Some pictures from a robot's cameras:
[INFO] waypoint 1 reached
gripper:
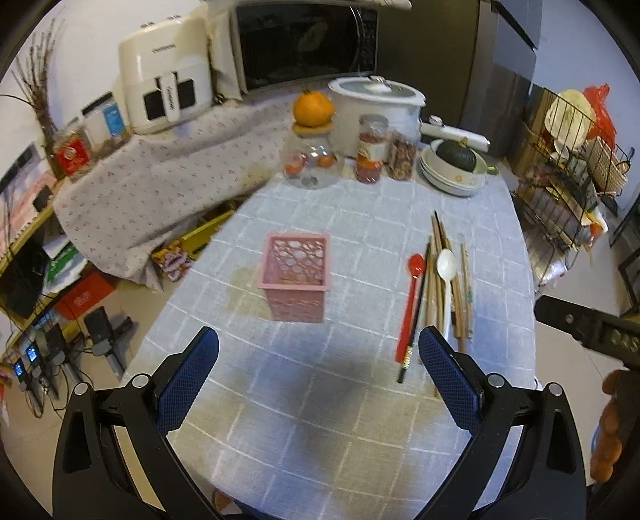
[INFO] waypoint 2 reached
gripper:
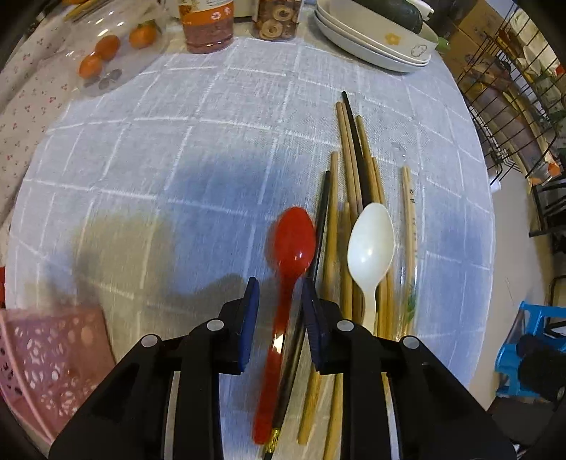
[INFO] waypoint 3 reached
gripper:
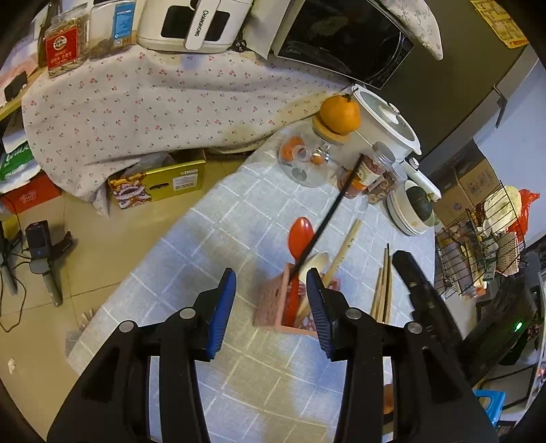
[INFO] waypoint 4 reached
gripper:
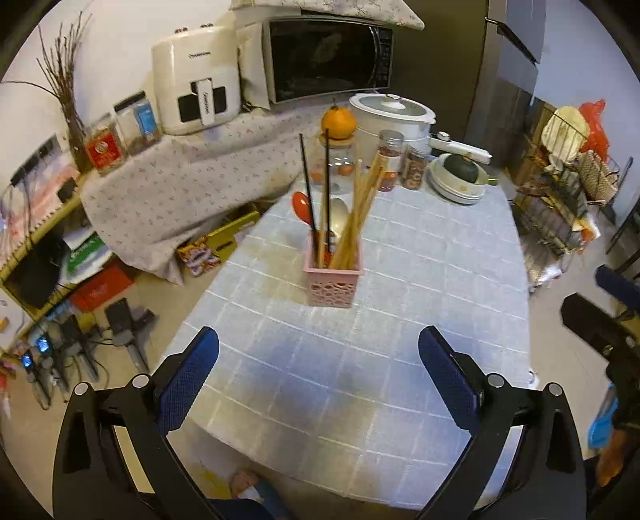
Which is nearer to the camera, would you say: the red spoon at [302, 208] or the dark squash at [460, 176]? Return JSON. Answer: {"result": "red spoon"}
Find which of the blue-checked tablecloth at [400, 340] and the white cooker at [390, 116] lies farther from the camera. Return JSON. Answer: {"result": "white cooker"}
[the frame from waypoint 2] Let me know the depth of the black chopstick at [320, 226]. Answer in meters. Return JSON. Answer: {"result_m": 0.148}
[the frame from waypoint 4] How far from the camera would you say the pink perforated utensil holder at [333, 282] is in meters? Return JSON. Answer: {"result_m": 0.334}
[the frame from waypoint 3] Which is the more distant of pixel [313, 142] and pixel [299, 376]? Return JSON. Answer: {"result": "pixel [313, 142]"}
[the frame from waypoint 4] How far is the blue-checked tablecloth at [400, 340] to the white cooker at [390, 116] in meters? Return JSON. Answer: {"result_m": 0.478}
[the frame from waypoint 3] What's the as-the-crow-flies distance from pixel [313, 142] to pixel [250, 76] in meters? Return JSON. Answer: {"result_m": 0.231}
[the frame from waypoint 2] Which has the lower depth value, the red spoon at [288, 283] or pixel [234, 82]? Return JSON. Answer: {"result": "red spoon at [288, 283]"}
